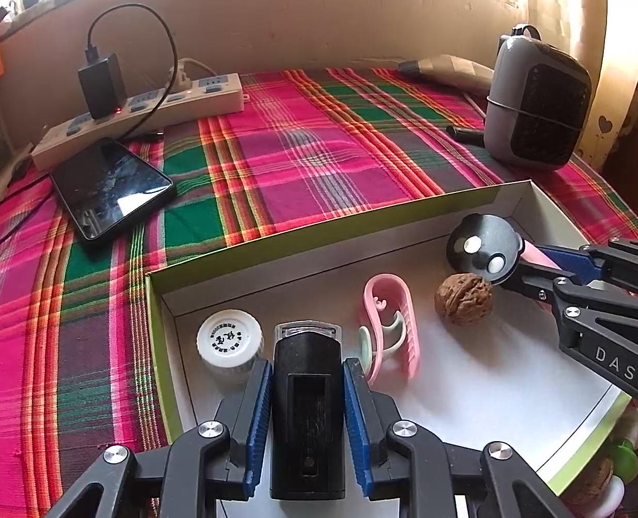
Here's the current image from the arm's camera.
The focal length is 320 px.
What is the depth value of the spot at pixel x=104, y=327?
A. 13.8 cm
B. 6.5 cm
A
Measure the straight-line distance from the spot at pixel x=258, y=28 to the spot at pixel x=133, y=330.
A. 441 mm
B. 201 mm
A
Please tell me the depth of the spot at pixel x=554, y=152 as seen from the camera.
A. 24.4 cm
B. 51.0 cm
A
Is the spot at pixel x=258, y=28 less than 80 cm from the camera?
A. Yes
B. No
A
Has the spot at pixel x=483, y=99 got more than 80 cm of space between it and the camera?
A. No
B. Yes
A
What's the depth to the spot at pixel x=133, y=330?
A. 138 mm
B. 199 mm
A
